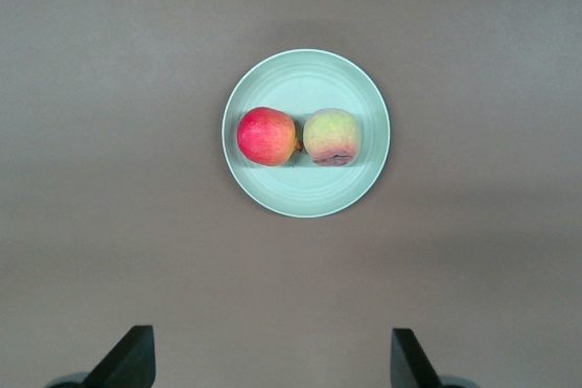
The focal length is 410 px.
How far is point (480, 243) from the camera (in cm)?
59.0
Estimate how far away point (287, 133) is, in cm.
50.4
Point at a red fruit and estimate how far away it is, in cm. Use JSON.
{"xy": [266, 138], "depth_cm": 49.5}
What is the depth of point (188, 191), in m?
0.587
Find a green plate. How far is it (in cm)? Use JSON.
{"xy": [297, 83], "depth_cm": 55.3}
